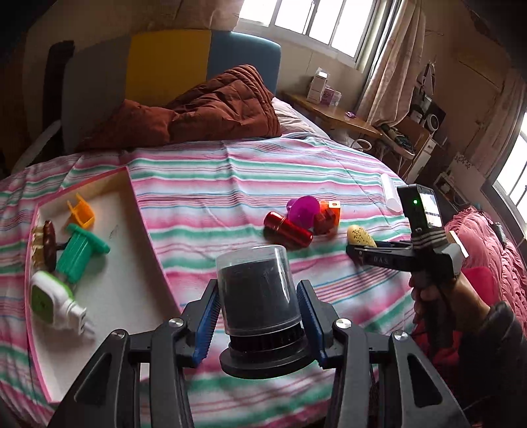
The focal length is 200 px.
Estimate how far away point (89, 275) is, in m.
0.17
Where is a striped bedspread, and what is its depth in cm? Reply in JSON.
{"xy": [206, 198], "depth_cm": 30.4}
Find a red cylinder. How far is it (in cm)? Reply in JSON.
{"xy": [273, 220], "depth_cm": 27.9}
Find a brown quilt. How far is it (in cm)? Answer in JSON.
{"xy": [231, 106], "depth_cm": 46.4}
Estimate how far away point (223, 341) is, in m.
0.17
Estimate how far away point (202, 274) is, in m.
0.22
